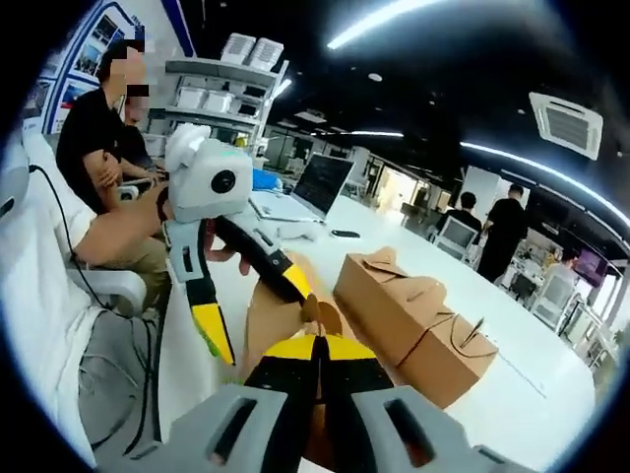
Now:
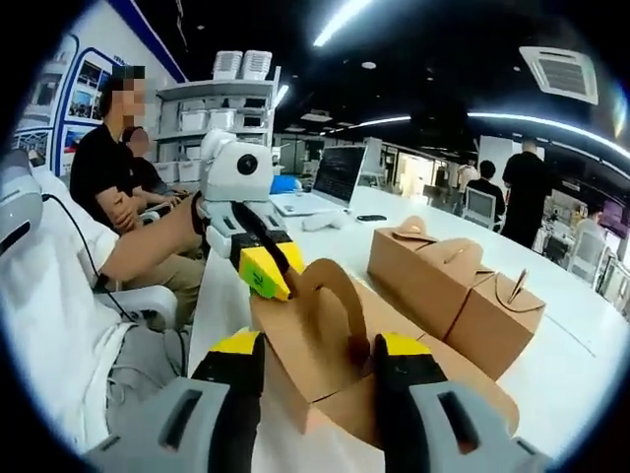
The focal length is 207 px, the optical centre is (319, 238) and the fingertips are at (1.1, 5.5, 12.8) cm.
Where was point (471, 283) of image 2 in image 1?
[429, 323]
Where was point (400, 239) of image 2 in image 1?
[369, 269]
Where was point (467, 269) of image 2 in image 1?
[428, 309]
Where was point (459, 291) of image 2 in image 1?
[416, 329]
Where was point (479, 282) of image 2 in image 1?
[438, 323]
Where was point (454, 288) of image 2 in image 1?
[412, 325]
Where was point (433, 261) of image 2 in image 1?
[397, 297]
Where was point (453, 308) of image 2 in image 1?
[408, 343]
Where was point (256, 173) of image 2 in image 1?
[233, 191]
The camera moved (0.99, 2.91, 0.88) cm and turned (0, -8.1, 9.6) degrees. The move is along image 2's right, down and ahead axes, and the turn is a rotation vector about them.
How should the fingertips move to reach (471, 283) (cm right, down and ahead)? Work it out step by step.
Same point in image 1: (429, 323)
Lens distortion: too large to triangulate
Depth by eye ≈ 17.8 cm
Right of the camera ≈ 16.5 cm
Down from the camera ≈ 4.9 cm
From the fingertips = (right, down, depth) − fingertips = (16.5, 4.9, 17.8) − (1.1, 5.5, 12.8) = (15.4, -0.6, 5.0) cm
Would the fingertips close on that exact spot? no
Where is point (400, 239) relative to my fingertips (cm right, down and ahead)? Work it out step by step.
Same point in image 1: (369, 269)
Lens distortion: small
Without the rotation = (369, 269) rotated by (0, 8.1, -9.6) degrees = (406, 259)
Disparity in y = 259 − 239 = 20 px
Pixels from centre = 259 − 238 = 21 px
Depth = (focal length × move down − pixels from centre × move ahead) / disparity = (207 × 2.91 − 21 × 0.88) / 20 = (602.37 − 18.48) / 20 = 583.89 / 20 = 29.2 cm
Right of the camera ≈ 11.9 cm
Down from the camera ≈ 0.3 cm
From the fingertips = (right, down, depth) − fingertips = (11.9, 0.3, 29.2) − (1.1, 5.5, 12.8) = (10.8, -5.2, 16.4) cm
Would the fingertips close on that exact spot? no
